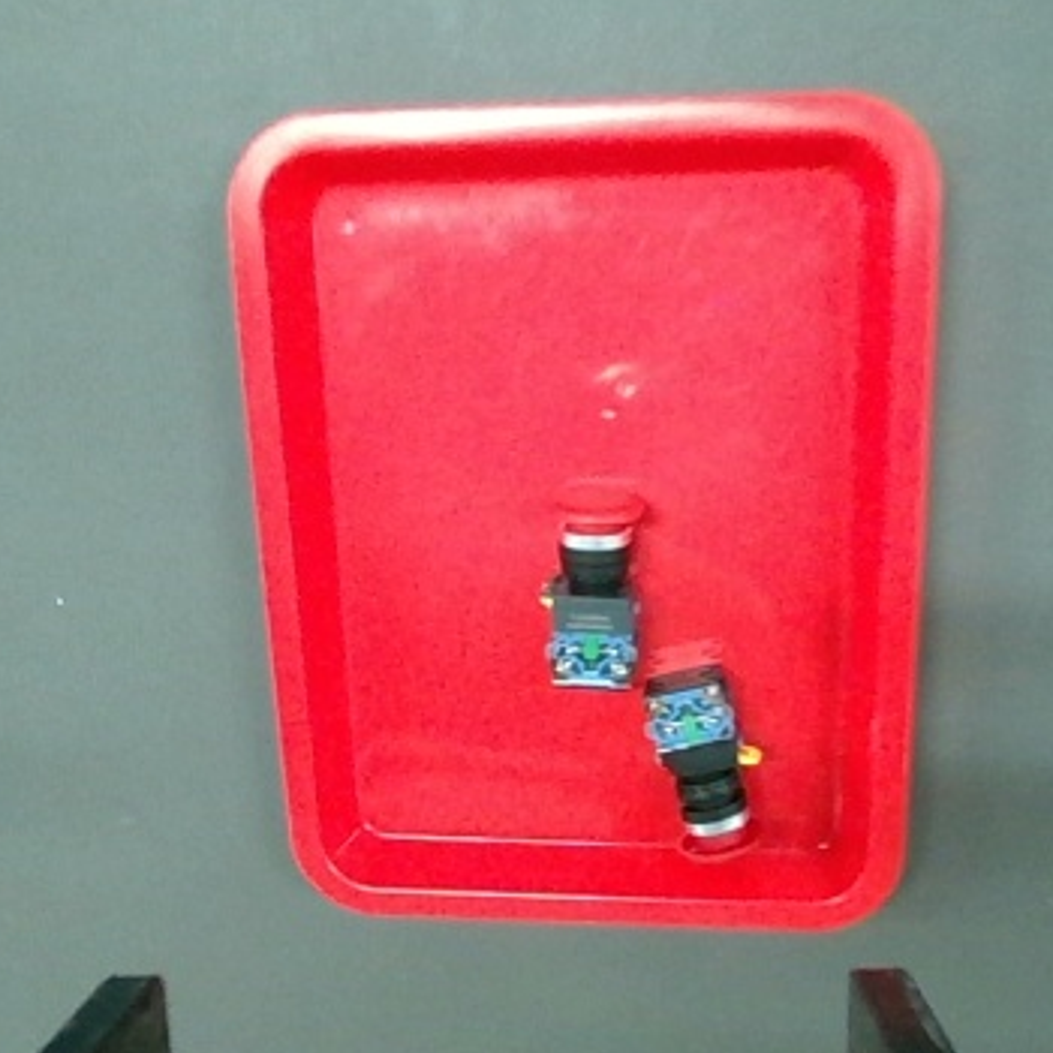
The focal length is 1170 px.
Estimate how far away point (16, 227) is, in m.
0.482
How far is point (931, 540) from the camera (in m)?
0.475
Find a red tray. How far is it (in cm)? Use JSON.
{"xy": [398, 476], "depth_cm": 49.3}
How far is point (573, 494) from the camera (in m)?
0.486
